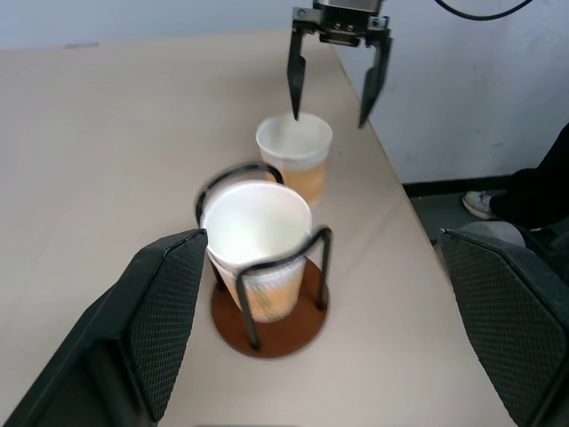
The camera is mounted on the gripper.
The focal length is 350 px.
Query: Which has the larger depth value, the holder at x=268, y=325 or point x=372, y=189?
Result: Point x=372, y=189 is the more distant one.
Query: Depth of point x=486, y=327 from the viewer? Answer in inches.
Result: The camera is 3.2 inches from point x=486, y=327.
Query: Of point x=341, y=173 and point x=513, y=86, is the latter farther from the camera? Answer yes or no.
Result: yes
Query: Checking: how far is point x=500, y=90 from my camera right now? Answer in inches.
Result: About 37.4 inches.
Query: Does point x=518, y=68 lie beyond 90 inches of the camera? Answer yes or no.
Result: no
